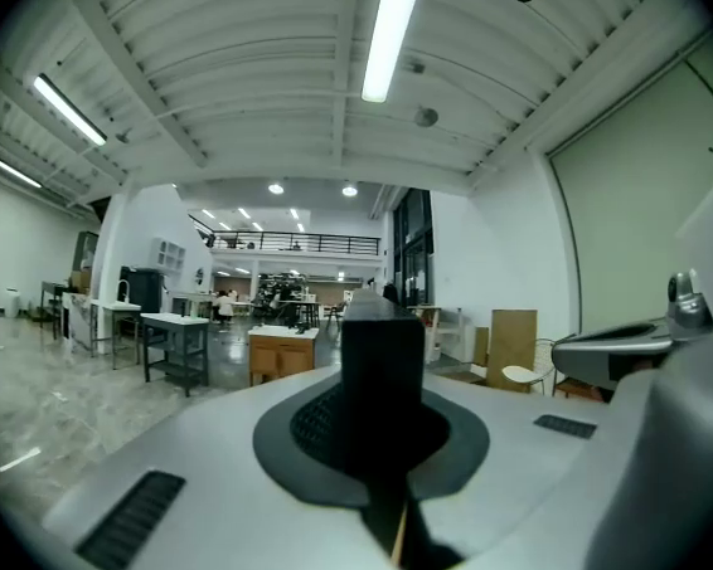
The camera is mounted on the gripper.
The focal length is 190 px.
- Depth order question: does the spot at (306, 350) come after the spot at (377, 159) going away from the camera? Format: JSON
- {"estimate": false}
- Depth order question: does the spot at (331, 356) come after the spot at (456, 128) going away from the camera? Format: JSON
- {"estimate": true}
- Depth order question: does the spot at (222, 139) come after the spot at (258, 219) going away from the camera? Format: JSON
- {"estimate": false}
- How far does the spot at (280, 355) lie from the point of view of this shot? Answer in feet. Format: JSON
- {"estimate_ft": 5.4}
